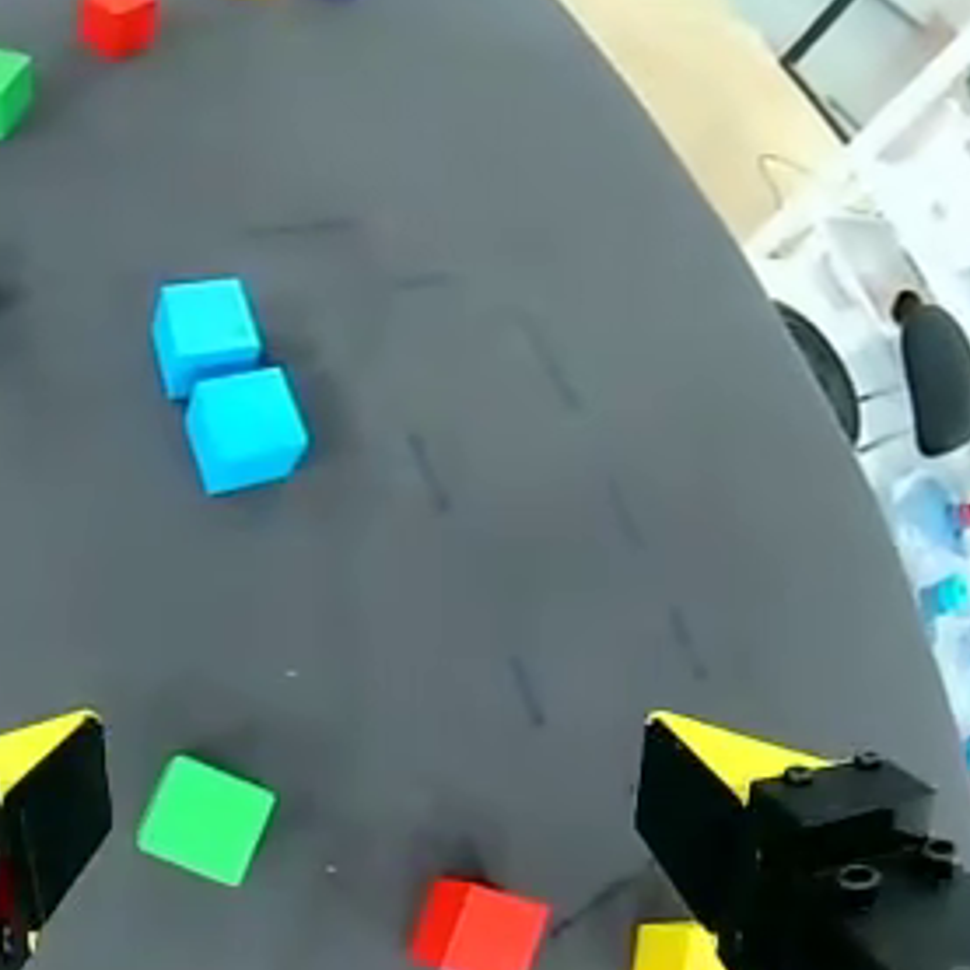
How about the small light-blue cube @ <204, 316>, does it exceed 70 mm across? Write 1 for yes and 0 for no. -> 0
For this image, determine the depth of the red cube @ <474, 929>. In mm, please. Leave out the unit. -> 190
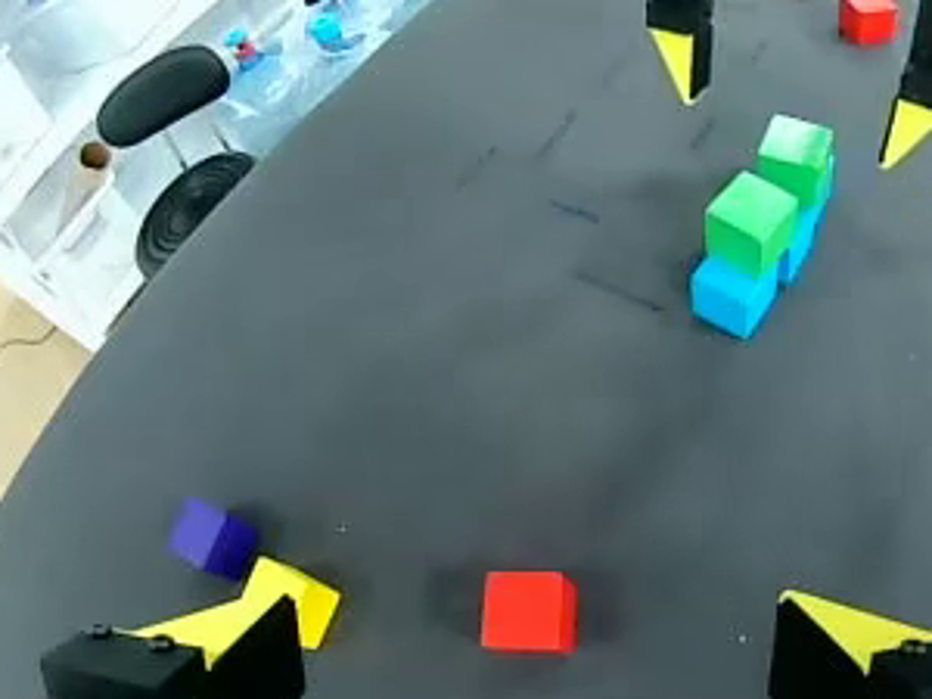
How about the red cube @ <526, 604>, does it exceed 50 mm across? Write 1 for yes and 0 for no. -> 0
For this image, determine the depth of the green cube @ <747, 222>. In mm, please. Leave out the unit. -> 256
